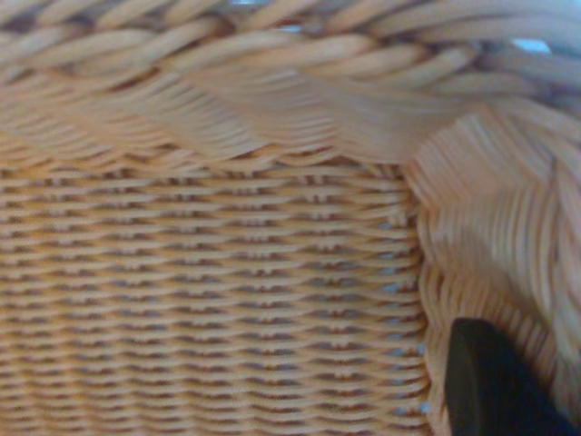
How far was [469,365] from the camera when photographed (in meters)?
0.103

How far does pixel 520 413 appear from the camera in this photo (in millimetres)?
87

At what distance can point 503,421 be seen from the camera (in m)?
0.085

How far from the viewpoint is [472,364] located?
0.337 ft

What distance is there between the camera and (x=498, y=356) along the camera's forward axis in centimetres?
10.5

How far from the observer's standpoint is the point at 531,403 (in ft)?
0.297

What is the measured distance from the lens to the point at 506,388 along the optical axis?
0.095 m
